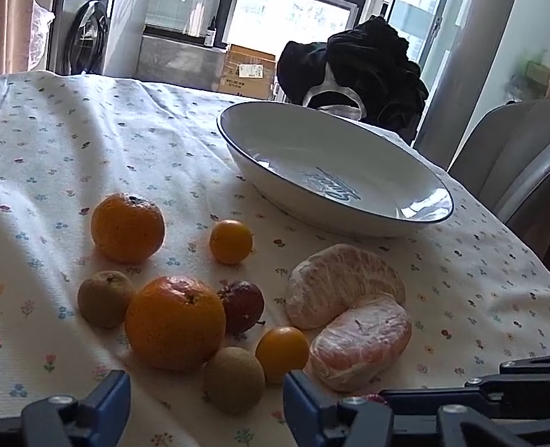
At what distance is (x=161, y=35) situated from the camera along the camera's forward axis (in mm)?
2680

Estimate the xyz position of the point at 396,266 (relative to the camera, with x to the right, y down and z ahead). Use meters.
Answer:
(0.087, 0.029, 0.322)

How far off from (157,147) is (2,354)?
23.9 cm

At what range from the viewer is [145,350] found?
17.5 cm

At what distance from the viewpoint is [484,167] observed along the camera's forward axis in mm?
1253

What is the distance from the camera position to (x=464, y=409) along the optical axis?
0.306 ft

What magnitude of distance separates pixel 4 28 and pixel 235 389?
47.16 inches

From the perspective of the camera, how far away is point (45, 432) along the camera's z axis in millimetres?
76

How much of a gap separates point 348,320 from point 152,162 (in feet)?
0.65

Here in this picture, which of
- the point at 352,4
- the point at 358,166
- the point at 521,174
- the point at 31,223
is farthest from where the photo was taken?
the point at 352,4

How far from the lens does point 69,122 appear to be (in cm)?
36.2

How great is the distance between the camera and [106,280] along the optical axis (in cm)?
18.9

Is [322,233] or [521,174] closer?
[322,233]

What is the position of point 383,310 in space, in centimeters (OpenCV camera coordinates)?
(6.0, 4.6, 24.3)

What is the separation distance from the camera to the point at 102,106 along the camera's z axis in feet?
1.37

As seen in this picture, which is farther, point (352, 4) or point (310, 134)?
point (352, 4)

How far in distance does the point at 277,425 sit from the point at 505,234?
0.39 metres

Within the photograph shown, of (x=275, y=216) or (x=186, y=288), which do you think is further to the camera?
(x=275, y=216)

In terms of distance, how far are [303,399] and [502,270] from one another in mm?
333

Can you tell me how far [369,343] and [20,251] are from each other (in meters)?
0.18

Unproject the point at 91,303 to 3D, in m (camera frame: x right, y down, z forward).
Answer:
(-0.078, 0.033, 0.184)

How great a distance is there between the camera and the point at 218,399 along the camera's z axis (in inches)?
6.82

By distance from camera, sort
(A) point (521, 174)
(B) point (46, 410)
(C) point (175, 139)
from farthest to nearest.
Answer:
(A) point (521, 174) > (C) point (175, 139) > (B) point (46, 410)
